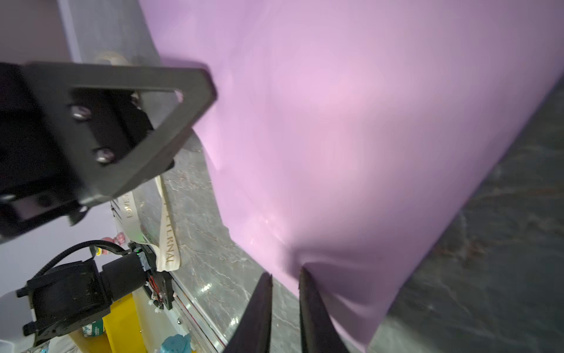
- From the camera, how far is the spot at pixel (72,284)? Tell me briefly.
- Seen from the camera, the spot at pixel (72,284) lies at a depth of 28.6 cm.
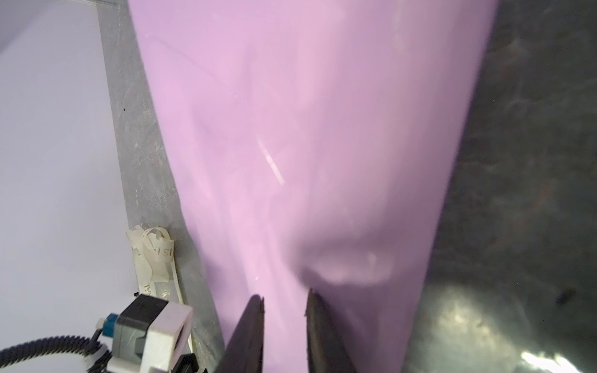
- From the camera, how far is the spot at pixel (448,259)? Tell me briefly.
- Seen from the camera, the spot at pixel (448,259) lies at a depth of 9.8 cm.
